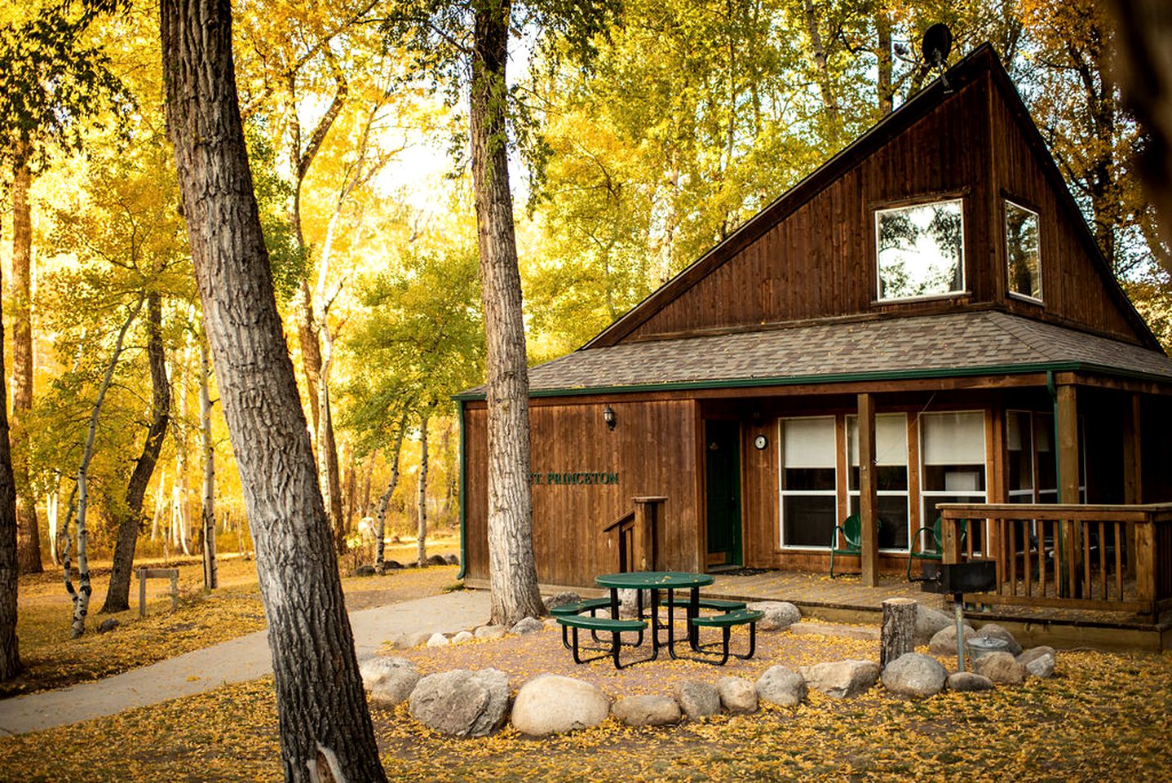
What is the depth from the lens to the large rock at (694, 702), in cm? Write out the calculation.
Opposite edges: (675, 699), (720, 699)
Real size across the line of sight ≈ 33.3 cm
Size in the image = 720 − 675 = 45 px
Focal length ≈ 1030 px
Distance = focal length × real size / size in the image = 1030 × 33.3 / 45 = 762.2 cm
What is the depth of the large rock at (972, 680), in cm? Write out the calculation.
Opposite edges: (946, 683), (993, 683)
Real size across the line of sight ≈ 36.5 cm
Size in the image = 993 − 946 = 47 px
Distance = focal length × real size / size in the image = 1030 × 36.5 / 47 = 799.9 cm
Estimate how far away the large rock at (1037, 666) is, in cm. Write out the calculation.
Opposite edges: (1023, 665), (1055, 665)
Real size across the line of sight ≈ 26.0 cm
Size in the image = 1055 − 1023 = 32 px
Distance = focal length × real size / size in the image = 1030 × 26.0 / 32 = 836.9 cm
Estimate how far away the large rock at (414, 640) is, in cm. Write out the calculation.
Opposite edges: (393, 644), (430, 637)
Real size across the line of sight ≈ 39.4 cm
Size in the image = √((430 − 393)² + (644 − 637)²) = 38 px
Distance = focal length × real size / size in the image = 1030 × 39.4 / 38 = 1067.9 cm
